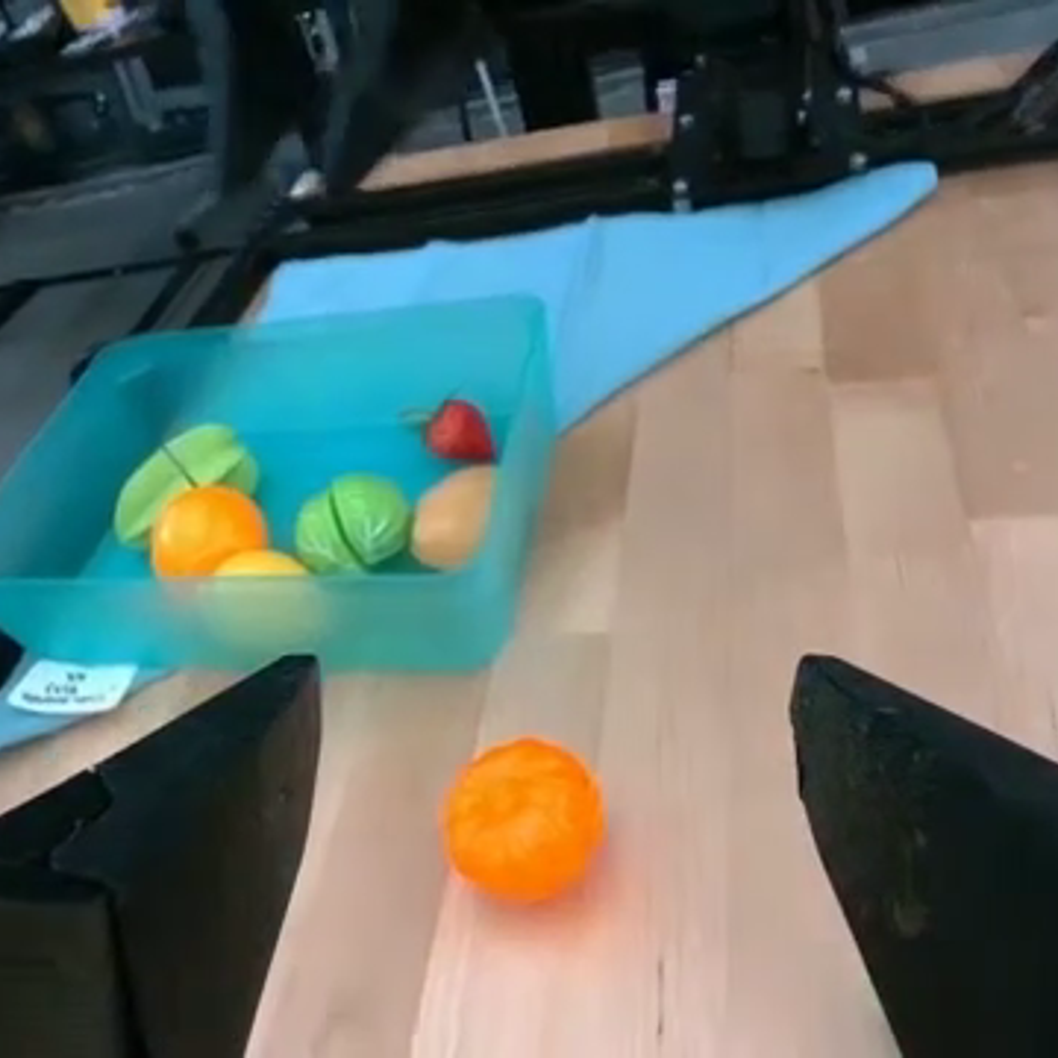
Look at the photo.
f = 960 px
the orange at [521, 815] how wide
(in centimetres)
approximately 5.0 centimetres
